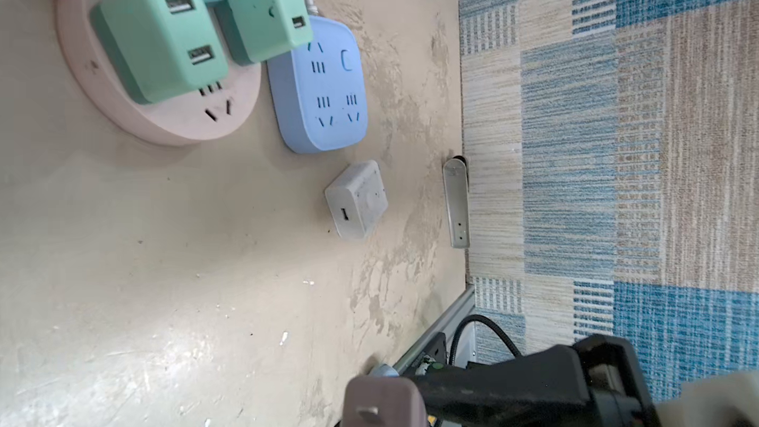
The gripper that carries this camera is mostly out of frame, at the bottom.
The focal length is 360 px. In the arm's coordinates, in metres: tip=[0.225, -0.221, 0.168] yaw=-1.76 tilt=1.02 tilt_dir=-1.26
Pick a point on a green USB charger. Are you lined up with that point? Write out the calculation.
Green USB charger: pixel (153, 25)
Spot straight below the gripper: (93, 319)
Error right in the image ≈ -0.002 m
Error up in the image ≈ 0.119 m
Image right, in the arm's axes = (cos(yaw), sin(yaw)) = (cos(-1.76), sin(-1.76)) = (-0.188, -0.982)
Image up, in the arm's axes = (-sin(yaw), cos(yaw)) = (0.982, -0.188)
Move = error right * image right + error up * image up = -0.002 * (-0.188, -0.982) + 0.119 * (0.982, -0.188) = (0.117, -0.020) m
Target = tip + move = (0.225, -0.221) + (0.117, -0.020) = (0.342, -0.241) m
Distance to move = sqrt(0.117^2 + (-0.020)^2) = 0.119 m
Lined up (within 0.02 m)? 0.119 >= 0.02, so no
